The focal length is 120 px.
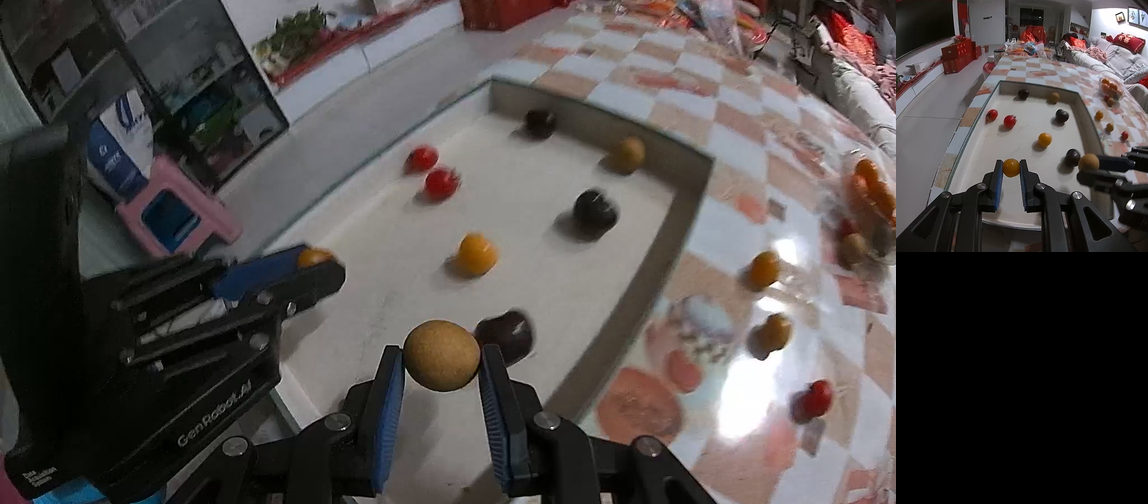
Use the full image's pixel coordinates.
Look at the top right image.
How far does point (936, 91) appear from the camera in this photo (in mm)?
1358

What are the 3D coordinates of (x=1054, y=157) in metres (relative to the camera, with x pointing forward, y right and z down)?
(0.180, 0.053, 0.049)

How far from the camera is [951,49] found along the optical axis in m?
1.51

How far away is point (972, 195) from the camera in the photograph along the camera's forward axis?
0.06 m

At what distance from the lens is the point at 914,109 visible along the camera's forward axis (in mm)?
1070

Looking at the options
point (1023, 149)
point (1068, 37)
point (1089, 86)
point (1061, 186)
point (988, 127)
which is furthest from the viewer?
point (1068, 37)

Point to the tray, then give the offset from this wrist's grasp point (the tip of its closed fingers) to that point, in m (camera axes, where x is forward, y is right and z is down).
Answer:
(1081, 102), offset (0.131, 0.155, -0.098)

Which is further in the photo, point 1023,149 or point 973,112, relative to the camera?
point 973,112

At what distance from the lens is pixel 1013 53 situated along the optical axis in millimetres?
885

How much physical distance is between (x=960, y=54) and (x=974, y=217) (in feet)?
7.84

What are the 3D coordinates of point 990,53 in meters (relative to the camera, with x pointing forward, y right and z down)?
(2.861, -0.854, -2.089)

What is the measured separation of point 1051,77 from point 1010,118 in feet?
0.99

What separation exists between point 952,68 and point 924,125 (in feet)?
4.51

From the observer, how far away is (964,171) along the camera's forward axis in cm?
14.7

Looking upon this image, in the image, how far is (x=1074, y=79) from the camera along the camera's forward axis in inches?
17.13

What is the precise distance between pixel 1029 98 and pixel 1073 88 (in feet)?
0.61

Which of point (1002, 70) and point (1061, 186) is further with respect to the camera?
point (1002, 70)

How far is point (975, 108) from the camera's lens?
10.17 inches

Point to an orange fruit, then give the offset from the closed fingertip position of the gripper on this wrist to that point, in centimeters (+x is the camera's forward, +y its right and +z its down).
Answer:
(1011,167), offset (-1.8, 0.2, -0.1)
